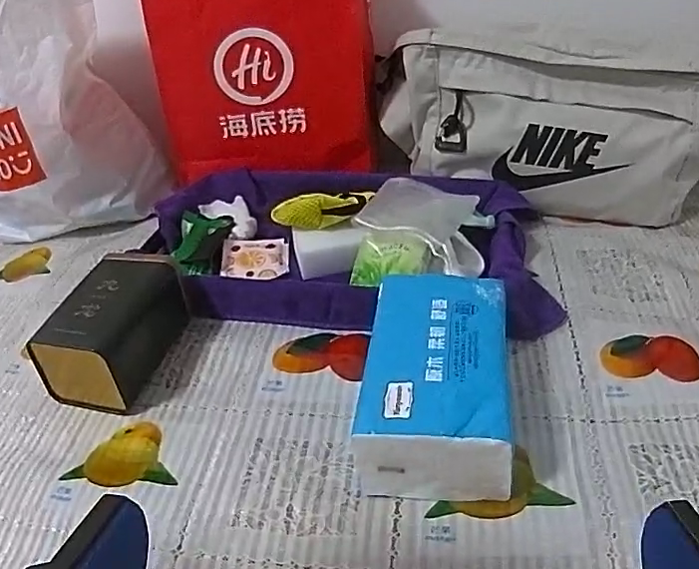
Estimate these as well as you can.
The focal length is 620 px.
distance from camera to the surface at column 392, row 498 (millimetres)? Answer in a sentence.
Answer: The distance between the lens and the surface at column 392, row 498 is 348 millimetres.
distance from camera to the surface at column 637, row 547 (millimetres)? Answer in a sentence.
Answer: The distance between the lens and the surface at column 637, row 547 is 296 millimetres.
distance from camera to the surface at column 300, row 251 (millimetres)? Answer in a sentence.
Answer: The distance between the lens and the surface at column 300, row 251 is 533 millimetres.
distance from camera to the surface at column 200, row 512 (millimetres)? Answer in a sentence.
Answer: The distance between the lens and the surface at column 200, row 512 is 347 millimetres.
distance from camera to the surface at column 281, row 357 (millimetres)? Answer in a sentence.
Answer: The distance between the lens and the surface at column 281, row 357 is 466 millimetres.
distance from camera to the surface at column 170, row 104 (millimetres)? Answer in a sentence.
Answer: The distance between the lens and the surface at column 170, row 104 is 646 millimetres.
